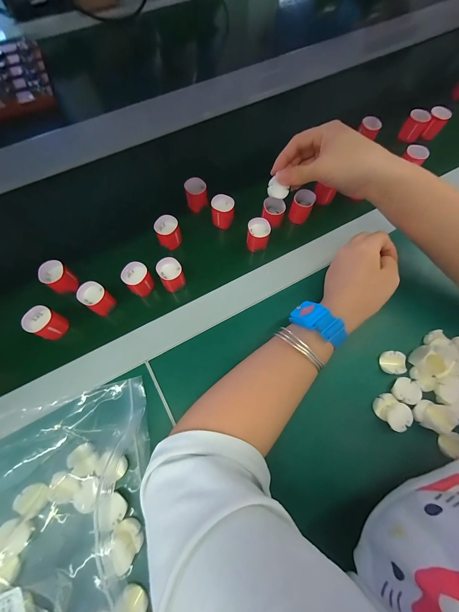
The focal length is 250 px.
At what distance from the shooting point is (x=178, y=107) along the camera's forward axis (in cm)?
45.8

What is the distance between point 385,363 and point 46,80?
0.723 metres

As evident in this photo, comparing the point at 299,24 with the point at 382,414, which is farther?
the point at 299,24

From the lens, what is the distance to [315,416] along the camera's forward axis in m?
0.274

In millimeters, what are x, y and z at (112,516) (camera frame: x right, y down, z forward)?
(-106, 189, 228)

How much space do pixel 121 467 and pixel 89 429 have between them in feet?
0.168

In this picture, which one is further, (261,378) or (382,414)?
(382,414)

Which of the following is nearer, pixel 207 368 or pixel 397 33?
pixel 207 368

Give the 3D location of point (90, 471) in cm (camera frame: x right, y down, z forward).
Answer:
(-13.2, 15.7, 24.1)

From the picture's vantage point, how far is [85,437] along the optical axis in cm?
25.6

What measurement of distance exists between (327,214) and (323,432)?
289 millimetres

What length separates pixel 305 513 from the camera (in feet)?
0.723

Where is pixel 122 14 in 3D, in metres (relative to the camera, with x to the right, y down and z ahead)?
(-0.243, -0.660, 0.575)

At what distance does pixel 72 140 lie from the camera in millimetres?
421

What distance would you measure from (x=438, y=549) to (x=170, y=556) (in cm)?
14.6

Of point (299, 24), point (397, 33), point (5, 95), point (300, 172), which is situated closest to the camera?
point (300, 172)

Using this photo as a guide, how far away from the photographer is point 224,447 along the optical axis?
0.631 ft

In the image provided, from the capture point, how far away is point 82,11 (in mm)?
537

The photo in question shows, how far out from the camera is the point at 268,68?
1.588 feet

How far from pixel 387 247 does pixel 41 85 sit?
0.621 m

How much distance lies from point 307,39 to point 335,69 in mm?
626

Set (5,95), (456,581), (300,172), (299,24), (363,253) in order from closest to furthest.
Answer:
(456,581) → (363,253) → (300,172) → (5,95) → (299,24)

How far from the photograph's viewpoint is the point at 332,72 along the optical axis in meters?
0.500
